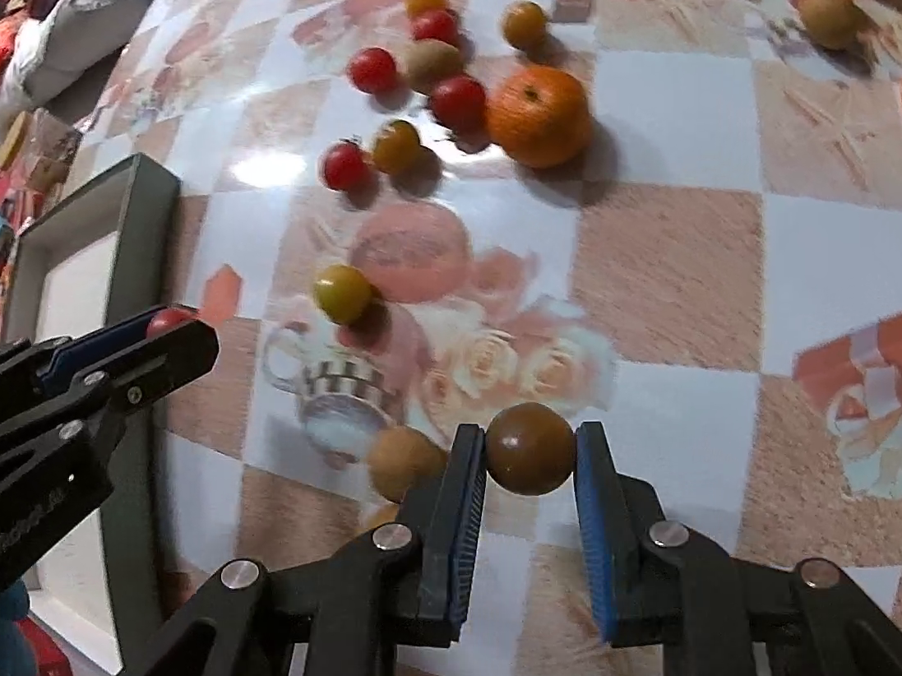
**Question:** So between the brown round fruit at pixel column 527, row 443 and the large orange at pixel column 540, row 121, which one is the smaller item in reality?
**Answer:** the brown round fruit

**Question:** If the robot picked up the brown round fruit at pixel column 527, row 443 and carried it to the large orange at pixel column 540, row 121, would that object end up farther from the camera or closer to it than where it started?
**Answer:** farther

**Question:** With the large orange at pixel column 540, row 121 as the fixed target, is the brown round fruit at pixel column 527, row 443 moved down or up in the image?
**Answer:** up

